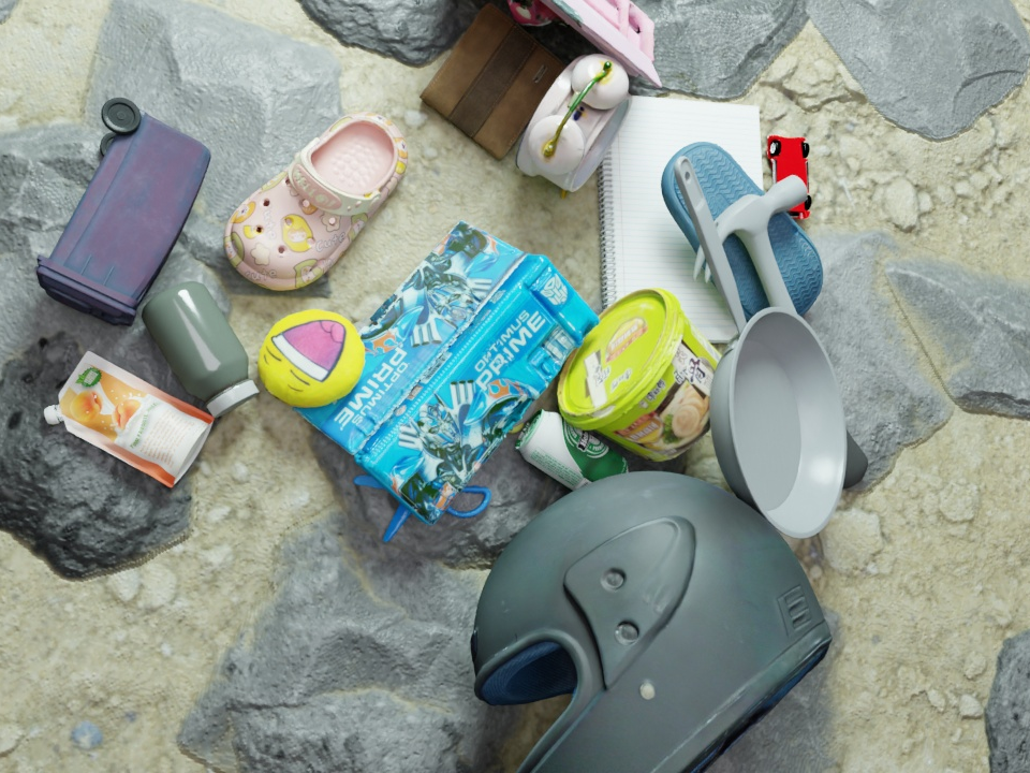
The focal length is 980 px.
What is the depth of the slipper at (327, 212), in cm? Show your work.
Edges: (243, 277), (395, 126)
Physical span across the line of sight ≈ 18.7 cm
Apparent span = √((395 − 243)² + (277 − 126)²) = 214 px
Depth = focal length × physical span ÷ apparent span = 980 × 18.7 ÷ 214 = 85.6 cm
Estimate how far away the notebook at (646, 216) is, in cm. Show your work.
Edges: (714, 101), (714, 343)
Physical span across the line of sight ≈ 24.0 cm
Apparent span = 343 − 101 = 242 px
Depth = focal length × physical span ÷ apparent span = 980 × 24.0 ÷ 242 = 97.2 cm
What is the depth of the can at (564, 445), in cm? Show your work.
Edges: (536, 414), (626, 472)
Physical span across the line of sight ≈ 9.8 cm
Apparent span = √((626 − 536)² + (472 − 414)²) = 107 px
Depth = focal length × physical span ÷ apparent span = 980 × 9.8 ÷ 107 = 89.8 cm
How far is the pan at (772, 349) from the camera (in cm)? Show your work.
Edges: (693, 164), (770, 523)
Physical span across the line of sight ≈ 30.9 cm
Apparent span = √((770 − 693)² + (523 − 164)²) = 367 px
Depth = focal length × physical span ÷ apparent span = 980 × 30.9 ÷ 367 = 82.5 cm
